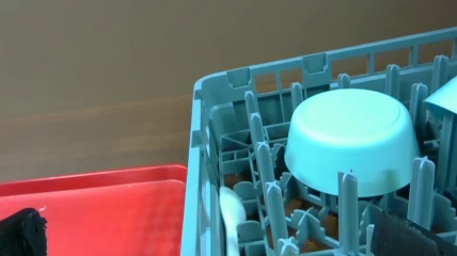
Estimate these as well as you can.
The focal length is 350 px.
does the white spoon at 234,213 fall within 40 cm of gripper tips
yes

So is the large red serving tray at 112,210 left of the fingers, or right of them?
left

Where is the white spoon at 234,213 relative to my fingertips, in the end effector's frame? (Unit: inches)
right: 0.9 in, down: 5.7 in, forward: 6.3 in

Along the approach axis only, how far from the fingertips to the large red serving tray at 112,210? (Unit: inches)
about 9.2 in

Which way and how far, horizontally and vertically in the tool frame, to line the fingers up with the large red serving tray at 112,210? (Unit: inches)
left: 4.3 in, down: 8.2 in

